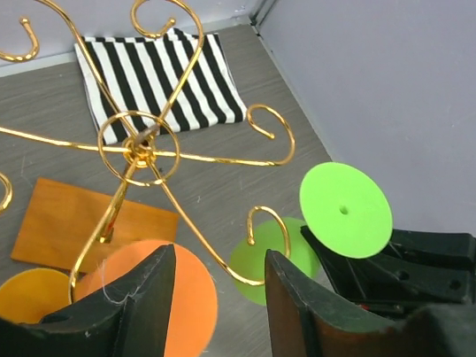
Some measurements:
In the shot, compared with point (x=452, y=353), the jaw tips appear higher.
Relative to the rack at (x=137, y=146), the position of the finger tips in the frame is lower.
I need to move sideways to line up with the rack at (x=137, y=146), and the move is 2.3 inches left.
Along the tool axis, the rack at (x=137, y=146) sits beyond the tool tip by 4.1 inches.
